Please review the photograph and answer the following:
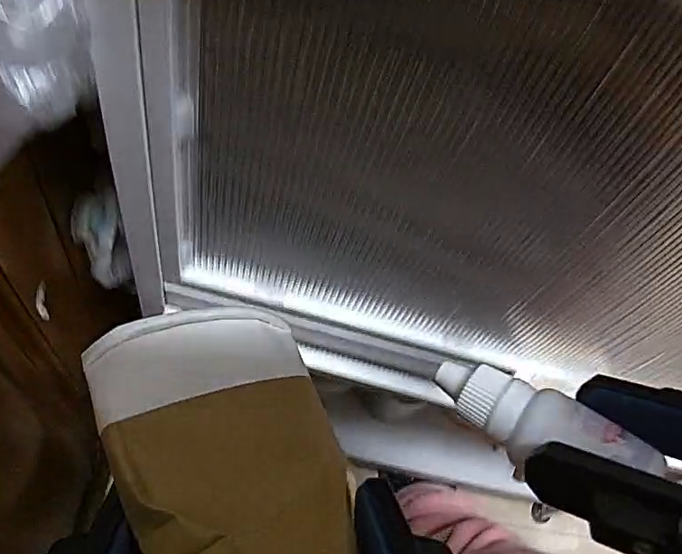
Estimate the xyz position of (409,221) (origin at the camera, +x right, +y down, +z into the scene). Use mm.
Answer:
(32, -26, 259)

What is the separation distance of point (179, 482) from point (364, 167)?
16.7 cm

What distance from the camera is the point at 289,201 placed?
0.865ft

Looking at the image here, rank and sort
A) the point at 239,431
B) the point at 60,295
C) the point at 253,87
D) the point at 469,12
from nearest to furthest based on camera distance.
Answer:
the point at 239,431 < the point at 469,12 < the point at 253,87 < the point at 60,295

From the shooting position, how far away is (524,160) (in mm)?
207

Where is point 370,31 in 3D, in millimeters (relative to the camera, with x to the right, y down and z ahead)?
(12, -79, 167)

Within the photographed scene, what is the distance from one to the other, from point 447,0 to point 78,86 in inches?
5.23

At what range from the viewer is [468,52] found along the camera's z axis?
0.167 m

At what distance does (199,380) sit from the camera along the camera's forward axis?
105mm

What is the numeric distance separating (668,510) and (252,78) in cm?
19.2

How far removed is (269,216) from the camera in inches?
10.93

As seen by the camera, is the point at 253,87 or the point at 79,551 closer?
the point at 79,551

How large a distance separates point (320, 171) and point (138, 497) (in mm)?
174

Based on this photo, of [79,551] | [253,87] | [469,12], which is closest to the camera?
[79,551]

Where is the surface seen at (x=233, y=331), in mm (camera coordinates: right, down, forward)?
(-22, 11, 113)

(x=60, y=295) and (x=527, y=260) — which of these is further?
(x=60, y=295)

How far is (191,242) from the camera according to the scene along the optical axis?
0.308 metres

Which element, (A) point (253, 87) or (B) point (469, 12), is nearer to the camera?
(B) point (469, 12)

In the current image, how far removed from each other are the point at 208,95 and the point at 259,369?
0.135 meters

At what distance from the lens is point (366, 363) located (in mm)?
368

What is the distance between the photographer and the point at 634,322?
0.284 m

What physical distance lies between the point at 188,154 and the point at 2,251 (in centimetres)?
10.3

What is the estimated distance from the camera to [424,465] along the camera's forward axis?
644 millimetres
